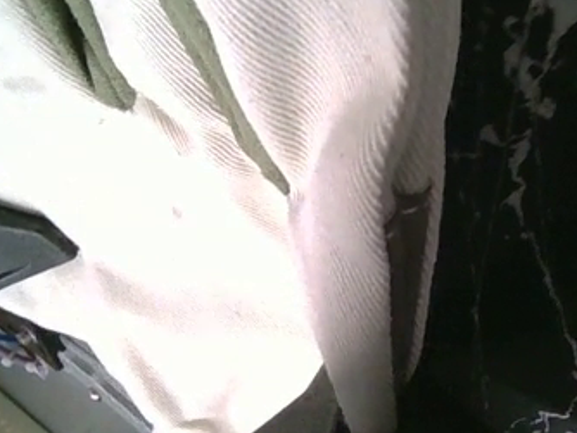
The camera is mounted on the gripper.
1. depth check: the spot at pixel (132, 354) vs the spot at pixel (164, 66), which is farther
the spot at pixel (132, 354)
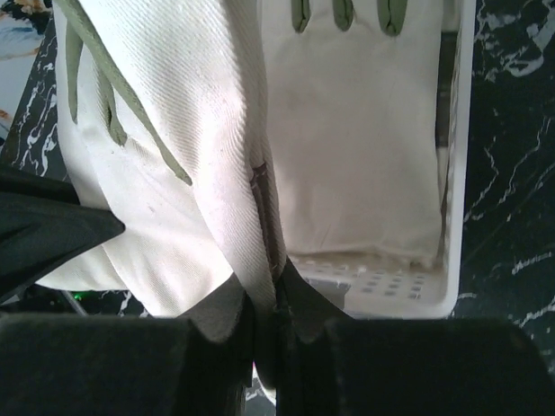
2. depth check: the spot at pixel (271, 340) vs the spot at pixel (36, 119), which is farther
the spot at pixel (36, 119)
